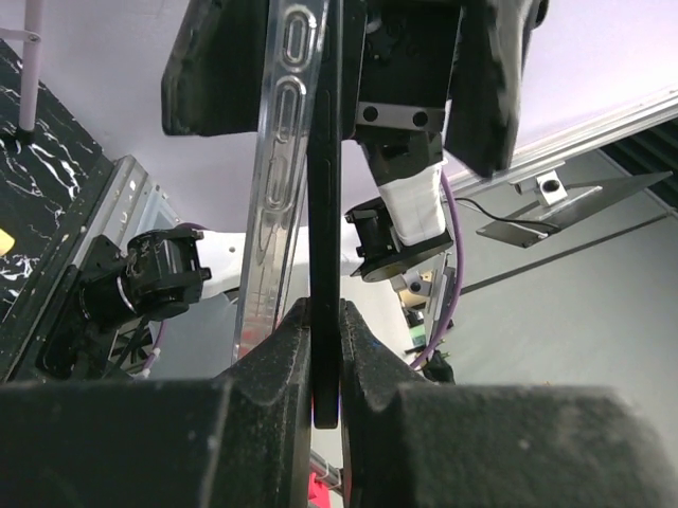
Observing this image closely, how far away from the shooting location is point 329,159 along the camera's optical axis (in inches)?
4.09

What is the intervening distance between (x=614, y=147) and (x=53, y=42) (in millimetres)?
3559

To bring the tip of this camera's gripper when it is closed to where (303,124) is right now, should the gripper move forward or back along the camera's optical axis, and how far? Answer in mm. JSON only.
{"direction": "back", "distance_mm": 49}

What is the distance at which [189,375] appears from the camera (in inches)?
23.88

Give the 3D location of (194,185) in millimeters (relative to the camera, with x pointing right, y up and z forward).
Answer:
(-238, 125, 722)

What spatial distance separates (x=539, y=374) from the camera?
241.9 cm

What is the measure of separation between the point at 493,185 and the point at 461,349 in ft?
7.042

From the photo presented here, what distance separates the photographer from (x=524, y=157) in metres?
0.728

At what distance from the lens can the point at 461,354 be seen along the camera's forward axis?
8.749 ft

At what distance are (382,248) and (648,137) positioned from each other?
317.4 centimetres

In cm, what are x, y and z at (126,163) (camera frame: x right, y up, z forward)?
(-32.3, 14.8, 65.0)

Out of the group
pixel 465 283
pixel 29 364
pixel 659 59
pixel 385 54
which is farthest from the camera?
pixel 465 283

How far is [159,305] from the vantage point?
1.396 feet

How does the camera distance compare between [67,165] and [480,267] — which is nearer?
[67,165]

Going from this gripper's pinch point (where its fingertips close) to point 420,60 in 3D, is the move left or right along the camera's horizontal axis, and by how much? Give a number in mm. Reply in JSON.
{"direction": "right", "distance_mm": 39}

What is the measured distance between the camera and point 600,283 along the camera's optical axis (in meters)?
2.622

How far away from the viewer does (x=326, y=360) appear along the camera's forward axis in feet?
0.379

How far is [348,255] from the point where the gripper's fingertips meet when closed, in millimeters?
353

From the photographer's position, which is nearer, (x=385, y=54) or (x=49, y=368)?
(x=385, y=54)

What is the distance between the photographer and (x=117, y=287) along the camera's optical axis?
0.438 metres

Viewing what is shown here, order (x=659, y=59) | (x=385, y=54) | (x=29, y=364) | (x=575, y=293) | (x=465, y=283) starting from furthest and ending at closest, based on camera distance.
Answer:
(x=465, y=283) > (x=575, y=293) > (x=659, y=59) > (x=29, y=364) > (x=385, y=54)

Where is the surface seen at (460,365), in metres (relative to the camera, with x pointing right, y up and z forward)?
(0.818, -0.686, 2.623)

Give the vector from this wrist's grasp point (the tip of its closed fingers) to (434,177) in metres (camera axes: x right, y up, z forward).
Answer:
(0.095, 0.090, 0.223)

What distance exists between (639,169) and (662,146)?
0.217 metres

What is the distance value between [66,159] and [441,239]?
1.588ft

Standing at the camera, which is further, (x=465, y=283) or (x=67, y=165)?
(x=465, y=283)

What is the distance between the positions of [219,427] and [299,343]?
6.2 cm
